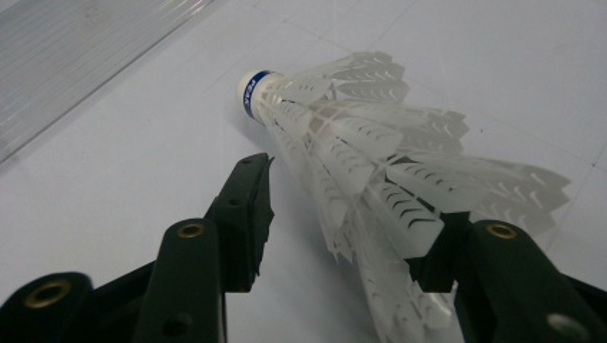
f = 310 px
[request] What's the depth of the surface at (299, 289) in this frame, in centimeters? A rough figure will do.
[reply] 13 cm
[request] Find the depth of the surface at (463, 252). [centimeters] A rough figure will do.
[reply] 7 cm
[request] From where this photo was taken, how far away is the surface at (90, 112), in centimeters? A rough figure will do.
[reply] 19 cm
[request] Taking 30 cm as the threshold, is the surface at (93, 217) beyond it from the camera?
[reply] No
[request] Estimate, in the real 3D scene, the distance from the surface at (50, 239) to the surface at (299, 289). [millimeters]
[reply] 128 mm
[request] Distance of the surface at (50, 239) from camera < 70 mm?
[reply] No
